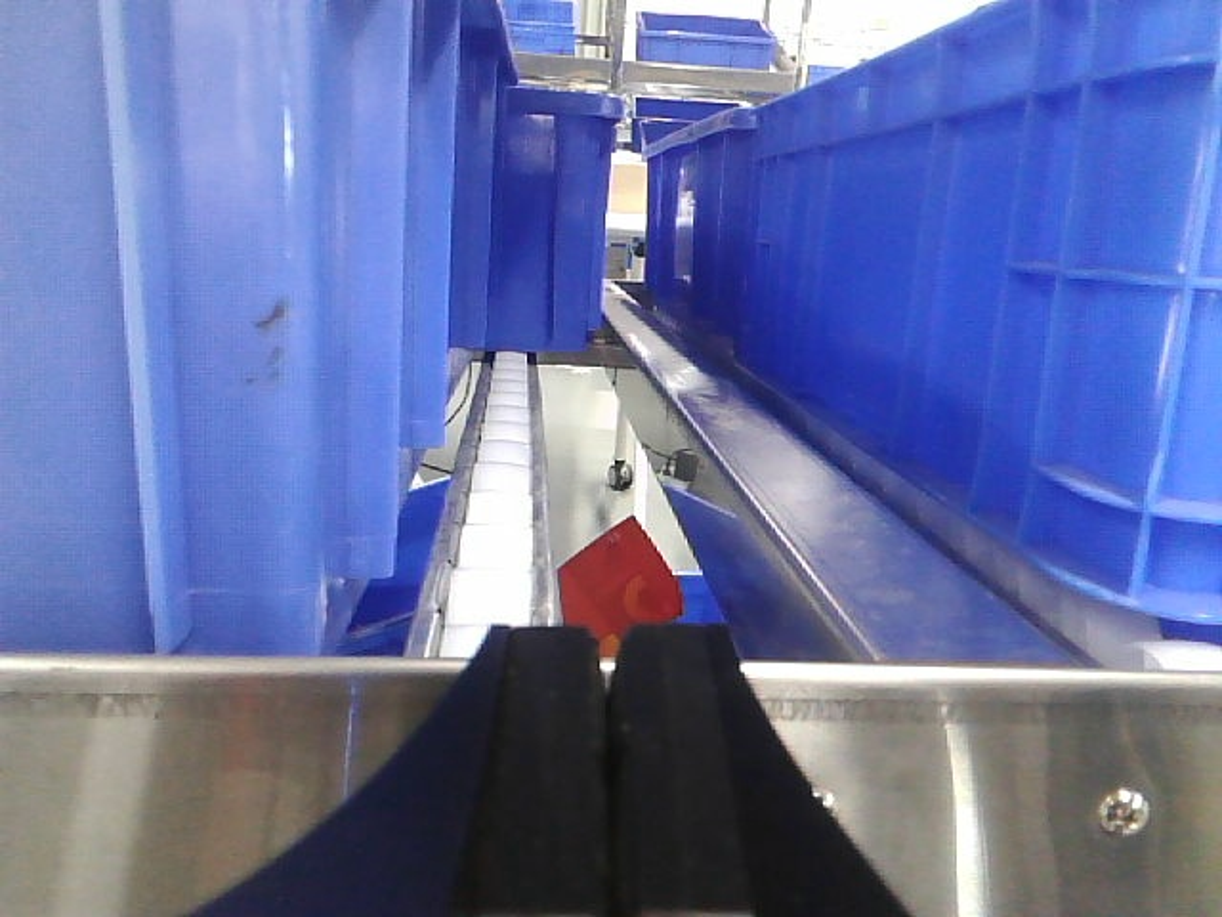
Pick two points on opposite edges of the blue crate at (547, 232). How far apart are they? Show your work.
Real span ≈ 17.4 cm
Edge pixels: (535, 349), (563, 93)
Apparent span = sqrt((563 - 535)^2 + (349 - 93)^2) = 258 px
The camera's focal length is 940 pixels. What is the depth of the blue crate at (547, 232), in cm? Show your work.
Depth = focal length * real span / apparent span = 940 * 17.4 / 258 = 63.4 cm
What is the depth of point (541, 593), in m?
0.282
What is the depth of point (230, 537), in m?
0.197
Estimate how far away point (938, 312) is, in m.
0.342
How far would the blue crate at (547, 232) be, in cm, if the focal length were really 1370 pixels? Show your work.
Depth = focal length * real span / apparent span = 1370 * 17.4 / 258 = 92.4 cm
